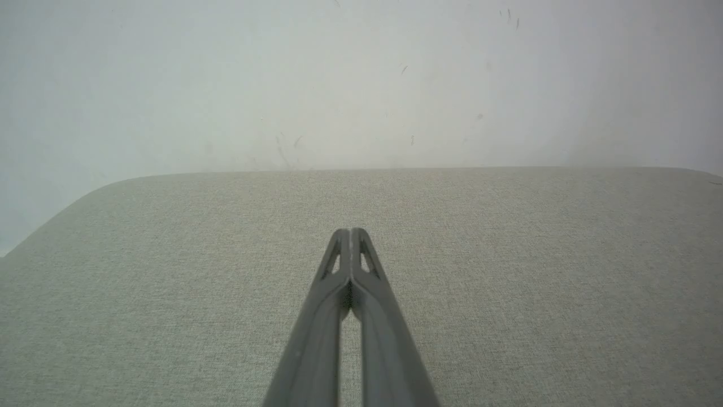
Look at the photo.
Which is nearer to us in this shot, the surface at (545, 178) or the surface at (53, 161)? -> Of the surface at (545, 178) and the surface at (53, 161), the one in front from the camera's view is the surface at (545, 178).
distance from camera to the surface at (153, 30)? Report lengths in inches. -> Seen from the camera, the surface at (153, 30) lies at a depth of 17.8 inches.
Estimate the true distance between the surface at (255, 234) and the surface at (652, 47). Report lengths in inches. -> The surface at (652, 47) lies at a distance from the surface at (255, 234) of about 29.4 inches.
